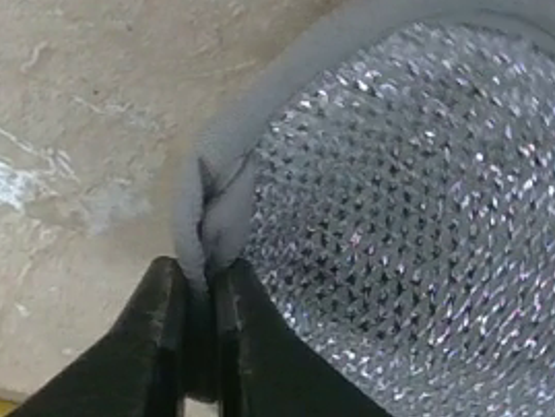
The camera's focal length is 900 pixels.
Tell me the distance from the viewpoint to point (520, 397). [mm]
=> It's about 157 mm away.
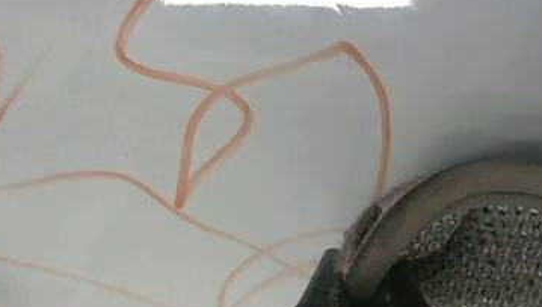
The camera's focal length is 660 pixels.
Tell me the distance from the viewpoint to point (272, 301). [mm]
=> It's about 187 mm away.
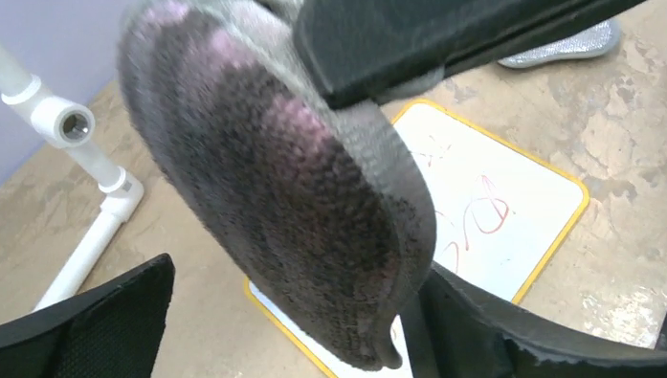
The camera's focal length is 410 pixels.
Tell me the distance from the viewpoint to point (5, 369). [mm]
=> It's about 61 mm away.
